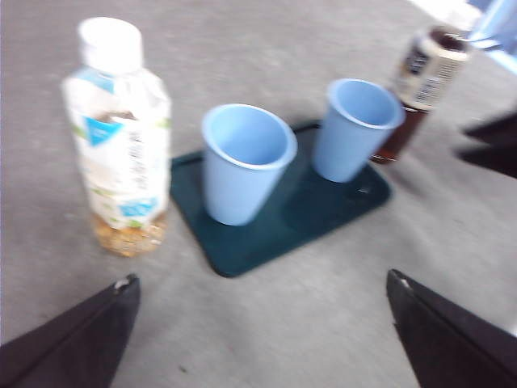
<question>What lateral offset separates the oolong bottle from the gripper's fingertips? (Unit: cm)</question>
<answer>9.1cm to the left</answer>
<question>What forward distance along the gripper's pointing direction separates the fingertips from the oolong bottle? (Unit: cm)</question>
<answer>12.5cm</answer>
